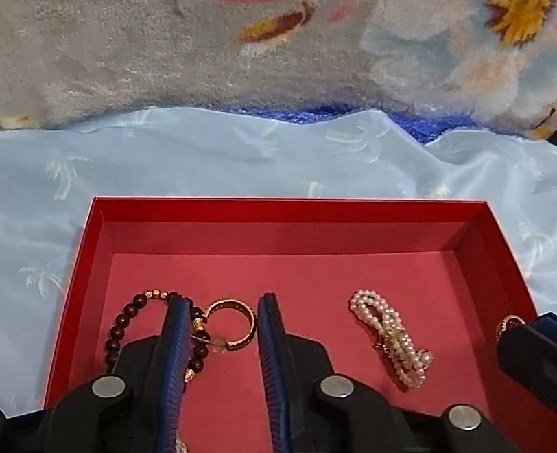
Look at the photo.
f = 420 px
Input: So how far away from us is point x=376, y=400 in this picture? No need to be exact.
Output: ~3 inches.
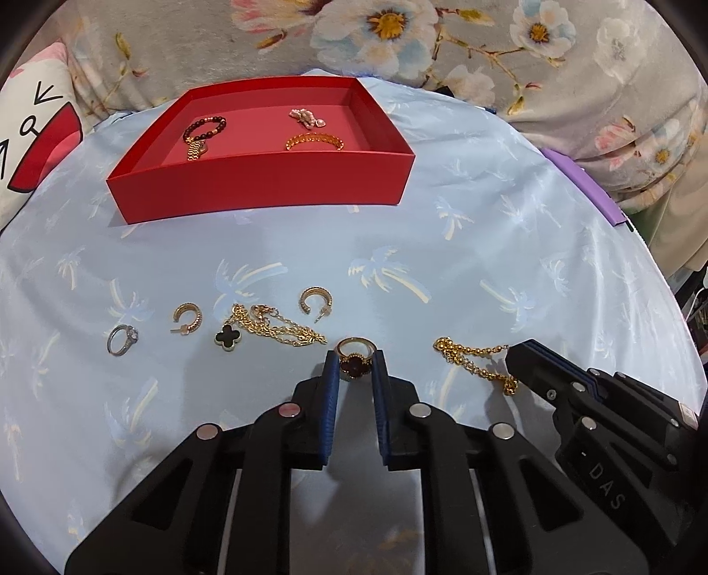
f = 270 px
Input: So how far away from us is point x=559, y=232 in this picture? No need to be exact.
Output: ~10 inches.
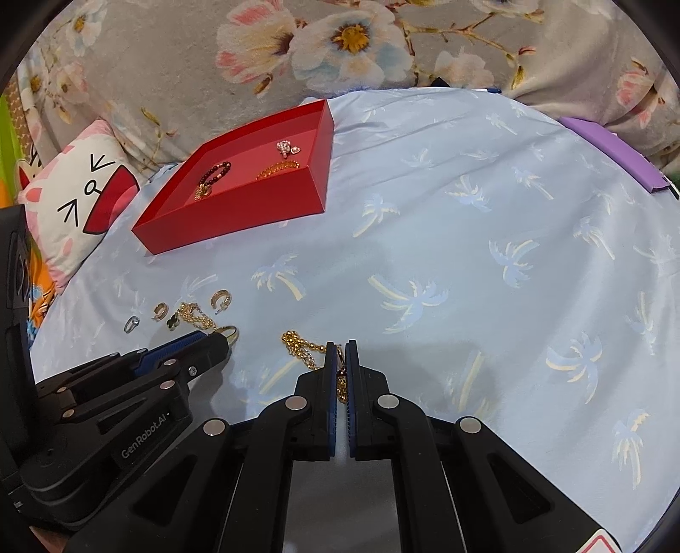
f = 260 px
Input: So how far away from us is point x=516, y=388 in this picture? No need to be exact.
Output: ~4 inches.
